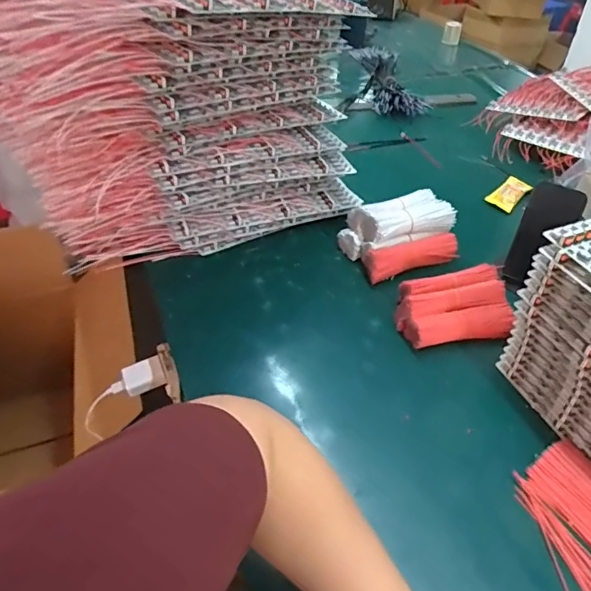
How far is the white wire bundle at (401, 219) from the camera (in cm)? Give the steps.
Opposite edges: (348, 225), (453, 207)
Real span ≈ 16.6 cm
Span in the image = √((453 − 348)² + (225 − 207)²) = 107 px
Focal length ≈ 480 px
Distance from the camera = focal length × real span ÷ span in the image = 480 × 16.6 ÷ 107 = 74.5 cm
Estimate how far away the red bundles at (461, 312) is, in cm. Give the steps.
Opposite edges: (395, 324), (506, 298)
Real span ≈ 15.3 cm
Span in the image = √((506 − 395)² + (324 − 298)²) = 114 px
Distance from the camera = focal length × real span ÷ span in the image = 480 × 15.3 ÷ 114 = 64.4 cm
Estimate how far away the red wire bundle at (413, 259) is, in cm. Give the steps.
Opposite edges: (364, 268), (456, 240)
Real span ≈ 14.4 cm
Span in the image = √((456 − 364)² + (268 − 240)²) = 96 px
Distance from the camera = focal length × real span ÷ span in the image = 480 × 14.4 ÷ 96 = 72.0 cm
